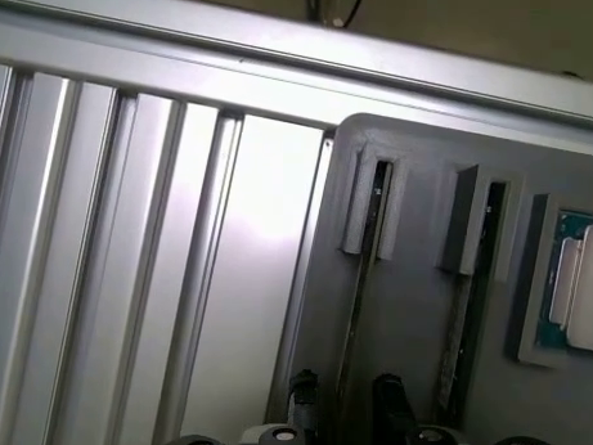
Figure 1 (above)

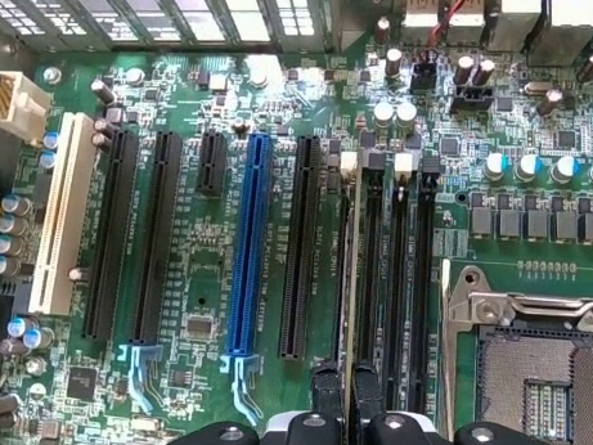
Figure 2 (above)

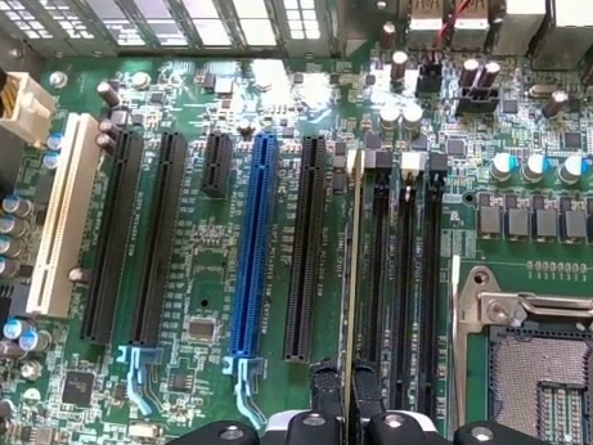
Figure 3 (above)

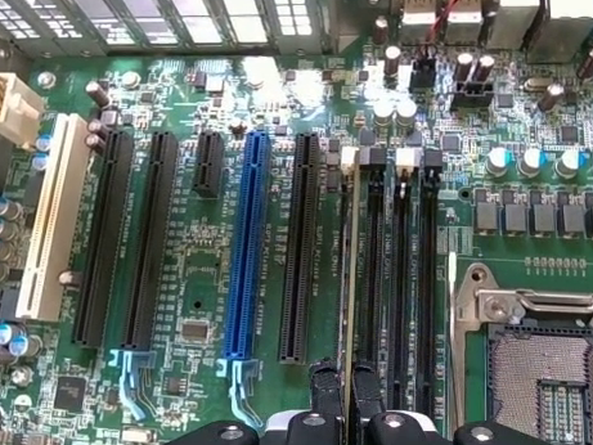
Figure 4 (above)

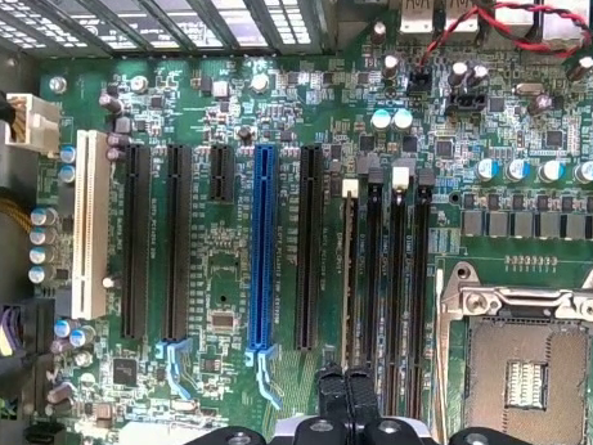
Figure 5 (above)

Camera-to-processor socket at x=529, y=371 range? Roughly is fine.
21cm
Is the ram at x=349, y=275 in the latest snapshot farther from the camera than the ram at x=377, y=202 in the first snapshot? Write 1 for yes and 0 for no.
1
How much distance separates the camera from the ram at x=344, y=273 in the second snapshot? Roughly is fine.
20cm
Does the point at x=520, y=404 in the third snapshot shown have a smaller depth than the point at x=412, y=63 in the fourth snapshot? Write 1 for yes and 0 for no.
1
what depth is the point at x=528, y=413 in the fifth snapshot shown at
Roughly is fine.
21cm
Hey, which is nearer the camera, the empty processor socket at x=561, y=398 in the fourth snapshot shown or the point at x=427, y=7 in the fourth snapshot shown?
the empty processor socket at x=561, y=398 in the fourth snapshot shown
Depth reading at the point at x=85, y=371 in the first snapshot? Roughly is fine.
19cm
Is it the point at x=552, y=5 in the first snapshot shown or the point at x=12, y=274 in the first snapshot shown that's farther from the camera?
the point at x=552, y=5 in the first snapshot shown
